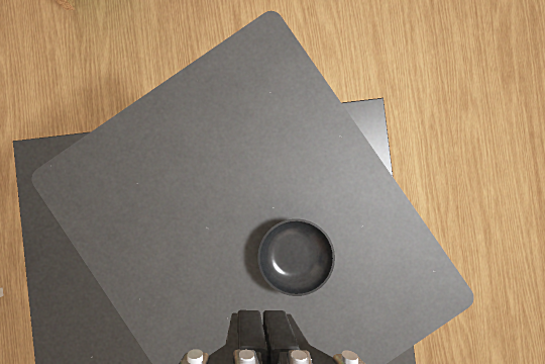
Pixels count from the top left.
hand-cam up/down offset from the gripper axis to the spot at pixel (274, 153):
up by 102 mm
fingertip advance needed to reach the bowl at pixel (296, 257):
271 mm
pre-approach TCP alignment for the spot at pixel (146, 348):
left by 135 mm, then down by 176 mm
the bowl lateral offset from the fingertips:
right by 77 mm
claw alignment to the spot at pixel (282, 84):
right by 59 mm, then up by 200 mm
